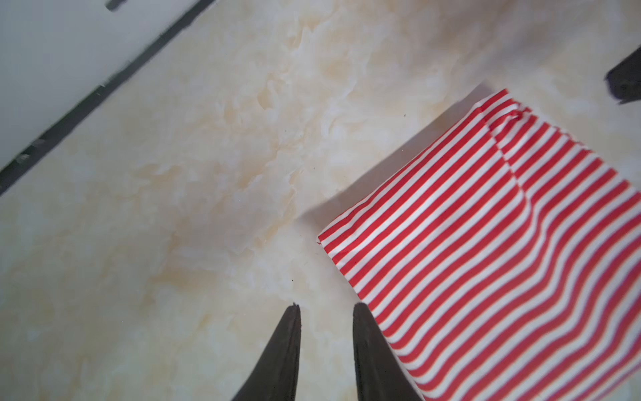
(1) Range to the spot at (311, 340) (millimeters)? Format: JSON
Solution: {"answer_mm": 186}
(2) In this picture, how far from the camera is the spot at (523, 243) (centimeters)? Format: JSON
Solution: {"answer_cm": 17.7}
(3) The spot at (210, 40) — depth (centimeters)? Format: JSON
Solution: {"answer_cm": 22.4}
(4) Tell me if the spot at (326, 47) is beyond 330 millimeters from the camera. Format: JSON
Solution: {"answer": false}
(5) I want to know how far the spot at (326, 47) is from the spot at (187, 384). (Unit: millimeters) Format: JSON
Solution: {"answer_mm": 308}
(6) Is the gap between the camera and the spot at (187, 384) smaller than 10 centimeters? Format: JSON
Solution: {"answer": false}
